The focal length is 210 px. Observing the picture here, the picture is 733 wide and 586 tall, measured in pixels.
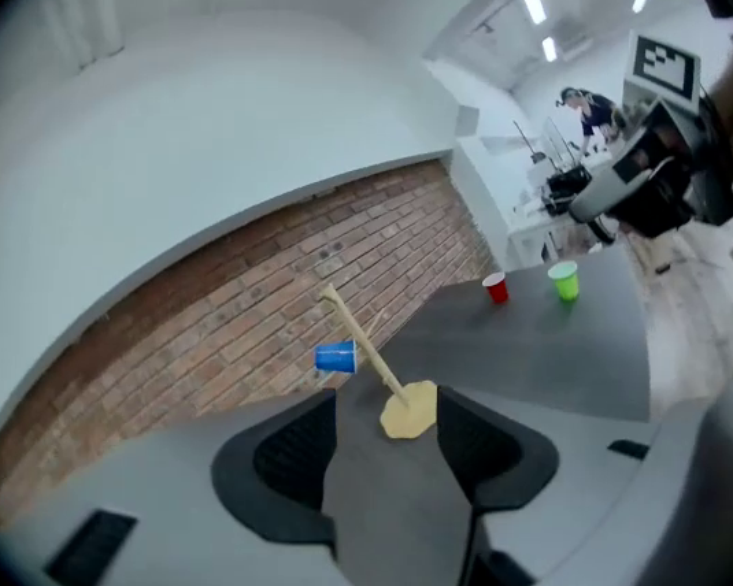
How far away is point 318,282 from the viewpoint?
0.801m

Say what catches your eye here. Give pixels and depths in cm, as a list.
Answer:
- blue cup (336, 359): 39.5 cm
- tree (388, 381): 43.0 cm

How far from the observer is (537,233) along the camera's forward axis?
991mm

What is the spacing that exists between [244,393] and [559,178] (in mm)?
1870

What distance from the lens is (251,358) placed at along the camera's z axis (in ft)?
2.143

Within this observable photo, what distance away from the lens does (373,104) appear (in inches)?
36.07

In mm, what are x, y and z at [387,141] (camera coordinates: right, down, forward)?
(91, -766, 905)

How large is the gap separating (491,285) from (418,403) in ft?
1.396

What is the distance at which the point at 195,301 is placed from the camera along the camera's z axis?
59.5 cm

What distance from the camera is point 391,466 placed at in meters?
0.339

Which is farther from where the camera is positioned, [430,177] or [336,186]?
[430,177]

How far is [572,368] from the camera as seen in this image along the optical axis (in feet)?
0.874

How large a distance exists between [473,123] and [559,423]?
193.2cm

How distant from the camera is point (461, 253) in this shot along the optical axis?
4.050ft

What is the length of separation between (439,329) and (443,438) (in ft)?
2.213

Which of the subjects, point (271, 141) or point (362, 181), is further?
point (362, 181)

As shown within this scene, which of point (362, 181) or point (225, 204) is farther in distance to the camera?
point (362, 181)

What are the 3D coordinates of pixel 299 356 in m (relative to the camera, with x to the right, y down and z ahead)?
(-0.245, 0.230, 0.727)
